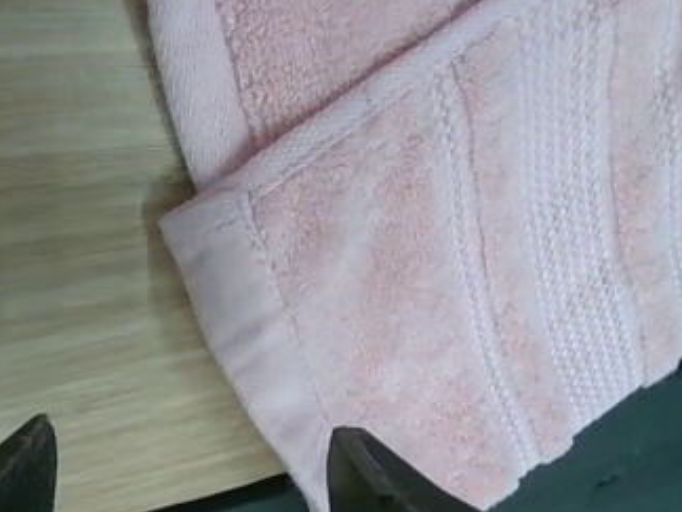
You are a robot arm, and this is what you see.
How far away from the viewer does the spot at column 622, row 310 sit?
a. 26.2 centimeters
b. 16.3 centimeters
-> a
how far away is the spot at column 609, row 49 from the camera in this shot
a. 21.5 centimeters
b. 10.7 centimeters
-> a
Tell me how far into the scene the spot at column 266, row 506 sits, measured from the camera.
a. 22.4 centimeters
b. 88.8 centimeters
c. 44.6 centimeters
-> a
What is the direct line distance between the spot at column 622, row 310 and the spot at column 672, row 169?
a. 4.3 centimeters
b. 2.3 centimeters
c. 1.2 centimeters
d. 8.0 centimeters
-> a
